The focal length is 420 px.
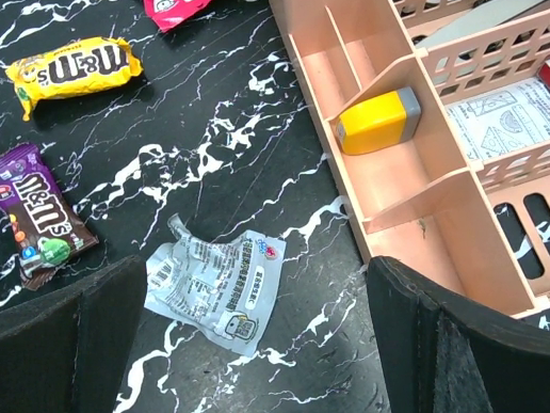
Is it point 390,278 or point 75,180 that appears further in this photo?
point 75,180

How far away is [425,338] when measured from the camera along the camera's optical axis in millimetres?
96

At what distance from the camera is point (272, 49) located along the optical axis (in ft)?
1.24

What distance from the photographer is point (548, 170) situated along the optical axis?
0.973ft

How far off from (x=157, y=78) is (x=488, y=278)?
0.31m

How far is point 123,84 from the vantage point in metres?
0.38

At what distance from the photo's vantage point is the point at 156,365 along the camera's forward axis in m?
0.31

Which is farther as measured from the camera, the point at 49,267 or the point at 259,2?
the point at 259,2

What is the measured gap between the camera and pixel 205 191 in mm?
344

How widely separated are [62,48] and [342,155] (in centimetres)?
26.4

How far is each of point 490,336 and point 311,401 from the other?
0.24 meters

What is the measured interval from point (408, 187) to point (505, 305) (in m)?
0.10

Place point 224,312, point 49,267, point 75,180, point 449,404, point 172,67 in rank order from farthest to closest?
point 172,67 → point 75,180 → point 49,267 → point 224,312 → point 449,404

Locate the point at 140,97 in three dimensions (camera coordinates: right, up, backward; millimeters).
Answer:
(-121, 97, -378)

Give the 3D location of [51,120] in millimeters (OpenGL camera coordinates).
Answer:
(-203, 78, -382)

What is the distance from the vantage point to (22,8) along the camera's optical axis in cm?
42.7

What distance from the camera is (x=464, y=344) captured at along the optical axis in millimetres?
77

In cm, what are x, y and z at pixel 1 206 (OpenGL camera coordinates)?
(-21.3, 0.0, -32.6)

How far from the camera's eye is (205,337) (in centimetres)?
30.8

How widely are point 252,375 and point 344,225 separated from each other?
0.424 feet

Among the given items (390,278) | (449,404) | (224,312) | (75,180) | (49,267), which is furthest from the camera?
(75,180)

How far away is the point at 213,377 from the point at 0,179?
0.782ft
